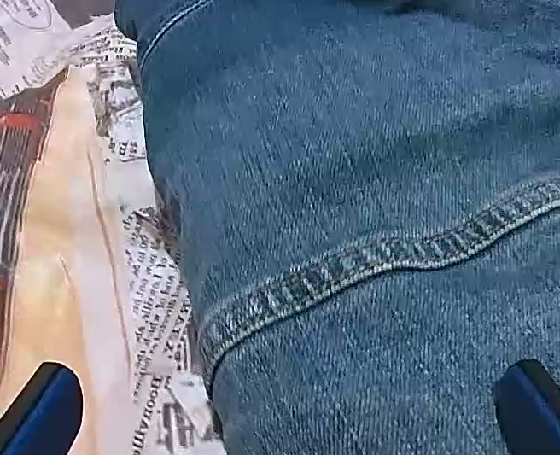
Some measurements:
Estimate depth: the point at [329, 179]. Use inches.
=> I'd say 5.9 inches.
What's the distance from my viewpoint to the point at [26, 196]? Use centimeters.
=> Somewhere near 24.9 centimeters.
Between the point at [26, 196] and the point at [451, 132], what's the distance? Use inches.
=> I'd say 8.2 inches.
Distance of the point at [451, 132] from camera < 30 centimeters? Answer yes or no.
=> yes
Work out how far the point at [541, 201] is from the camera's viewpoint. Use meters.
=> I'd estimate 0.138 meters.
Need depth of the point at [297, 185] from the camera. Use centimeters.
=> Its depth is about 15.2 centimeters.
